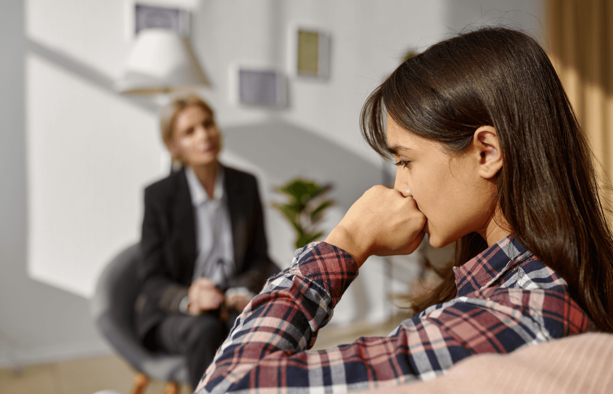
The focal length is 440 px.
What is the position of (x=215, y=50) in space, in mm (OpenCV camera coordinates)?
(-611, -984, 2969)

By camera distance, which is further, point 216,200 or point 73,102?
point 73,102

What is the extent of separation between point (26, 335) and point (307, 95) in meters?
2.37

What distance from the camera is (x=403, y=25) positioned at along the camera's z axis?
11.6ft

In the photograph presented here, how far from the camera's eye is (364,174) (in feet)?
11.5

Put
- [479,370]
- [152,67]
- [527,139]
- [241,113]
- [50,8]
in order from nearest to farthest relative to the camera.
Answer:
[479,370], [527,139], [152,67], [50,8], [241,113]

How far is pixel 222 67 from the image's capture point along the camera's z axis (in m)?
3.00

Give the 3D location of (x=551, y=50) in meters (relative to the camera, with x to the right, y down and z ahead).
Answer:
(2.16, -1.30, 3.92)

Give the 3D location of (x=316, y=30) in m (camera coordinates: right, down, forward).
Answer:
(0.08, -1.22, 3.25)

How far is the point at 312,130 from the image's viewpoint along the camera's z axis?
3326mm

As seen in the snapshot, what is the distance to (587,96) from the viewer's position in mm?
3918

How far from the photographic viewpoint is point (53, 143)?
2.58 meters

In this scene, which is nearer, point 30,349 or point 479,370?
point 479,370

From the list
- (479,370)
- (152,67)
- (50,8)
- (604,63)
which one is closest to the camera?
(479,370)

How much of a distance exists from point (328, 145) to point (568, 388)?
3007 millimetres

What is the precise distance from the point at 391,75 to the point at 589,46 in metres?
4.00

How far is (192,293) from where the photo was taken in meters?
1.81

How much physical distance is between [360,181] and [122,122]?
1.78 m

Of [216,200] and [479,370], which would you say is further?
[216,200]

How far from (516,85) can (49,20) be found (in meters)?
2.75

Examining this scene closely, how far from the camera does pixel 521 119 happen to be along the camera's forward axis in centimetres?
62

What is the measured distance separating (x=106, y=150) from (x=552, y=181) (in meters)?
2.62

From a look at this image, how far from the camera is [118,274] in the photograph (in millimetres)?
1968
